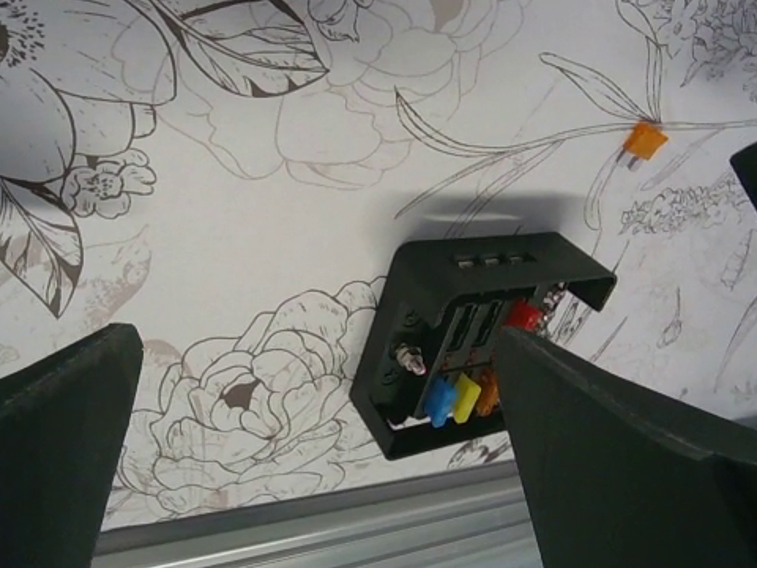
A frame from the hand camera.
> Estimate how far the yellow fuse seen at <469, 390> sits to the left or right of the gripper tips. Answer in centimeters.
right by 6.6cm
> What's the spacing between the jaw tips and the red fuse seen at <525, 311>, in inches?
4.8in
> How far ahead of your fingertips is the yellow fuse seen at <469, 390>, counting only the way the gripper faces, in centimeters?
3.7cm
